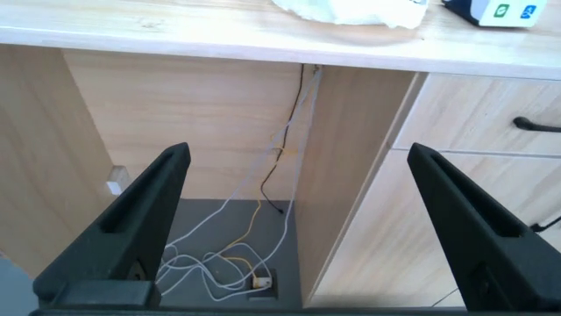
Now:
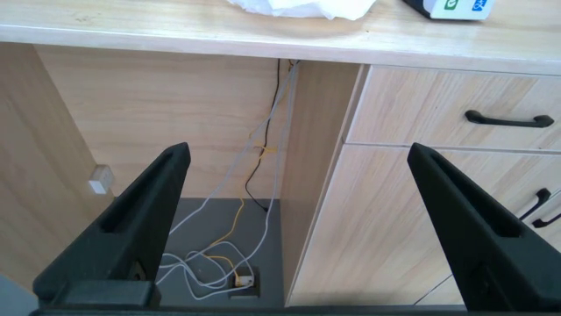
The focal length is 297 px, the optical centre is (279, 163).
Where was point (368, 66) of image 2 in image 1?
[426, 74]
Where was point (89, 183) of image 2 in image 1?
[107, 184]
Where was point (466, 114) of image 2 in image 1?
[515, 121]
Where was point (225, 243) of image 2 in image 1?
[242, 245]
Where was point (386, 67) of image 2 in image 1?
[443, 75]
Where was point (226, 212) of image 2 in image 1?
[244, 214]
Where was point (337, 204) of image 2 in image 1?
[373, 207]
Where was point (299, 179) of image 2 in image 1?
[324, 182]
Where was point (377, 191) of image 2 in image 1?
[414, 195]
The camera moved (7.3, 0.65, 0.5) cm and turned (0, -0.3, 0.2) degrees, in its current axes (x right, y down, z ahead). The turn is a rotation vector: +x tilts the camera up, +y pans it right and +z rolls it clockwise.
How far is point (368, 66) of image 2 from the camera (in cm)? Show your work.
In image 1: (426, 74)
Lens distortion: small
With the camera's turn undone = (426, 74) rotated by (0, 0.3, -0.2) degrees = (428, 73)
Disparity in x = 428 − 368 = 60 px
Pixels from centre = 428 − 279 = 149 px
Depth = (focal length × move right − pixels from centre × move ahead) ÷ disparity = (297 × 7.3 − 149 × 0.5) ÷ 60 = (2168.1 − 74.5) ÷ 60 = 2093.6 ÷ 60 = 34.9 cm
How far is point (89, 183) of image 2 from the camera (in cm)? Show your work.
In image 1: (107, 184)
Lens distortion: small
With the camera's turn undone = (107, 184) rotated by (0, 0.3, -0.2) degrees = (109, 185)
Disparity in x = 109 − 89 = 20 px
Pixels from centre = 109 − 279 = -170 px
Depth = (focal length × move right − pixels from centre × move ahead) ÷ disparity = (297 × 7.3 − (-170) × 0.5) ÷ 20 = (2168.1 − (-85)) ÷ 20 = 2253.1 ÷ 20 = 112.7 cm
